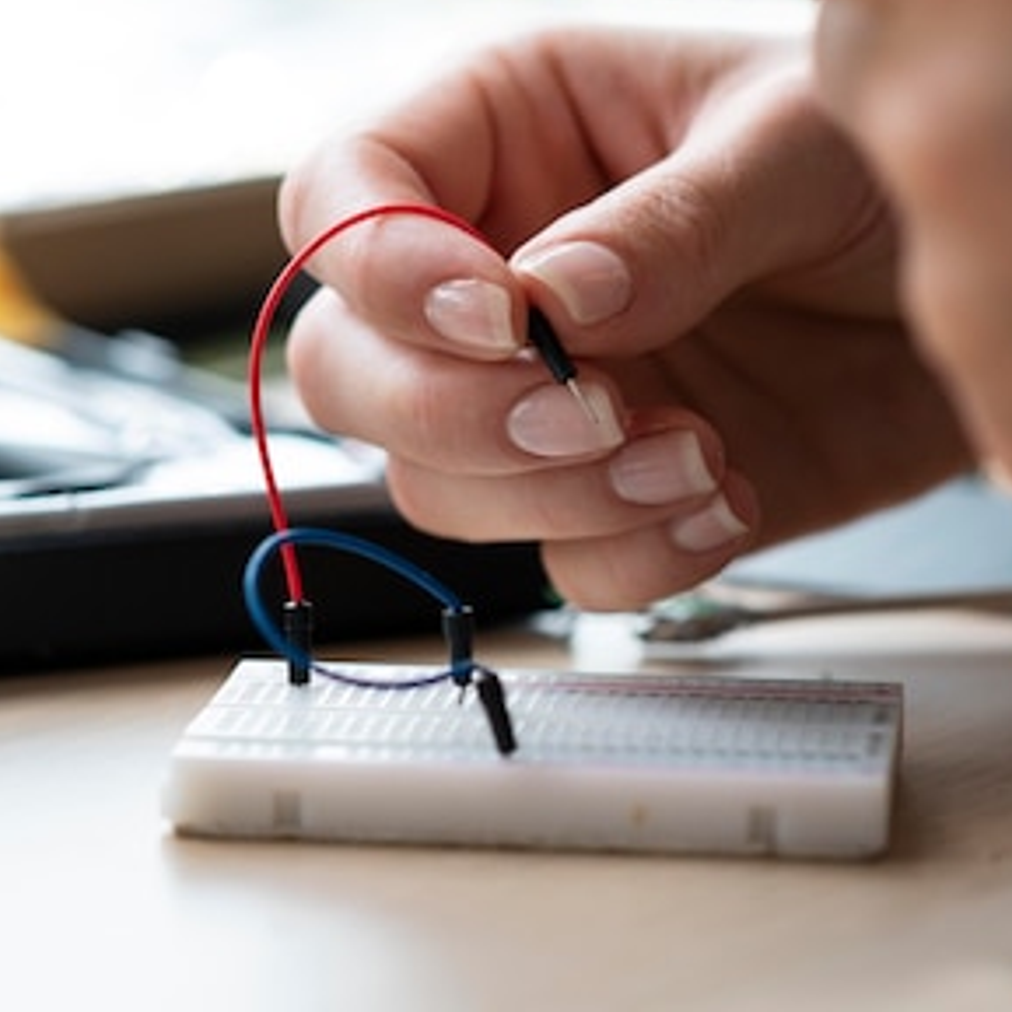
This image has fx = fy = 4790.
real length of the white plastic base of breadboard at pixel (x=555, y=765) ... 3.2 in
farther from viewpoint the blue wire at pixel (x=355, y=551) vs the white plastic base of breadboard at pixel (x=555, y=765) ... the blue wire
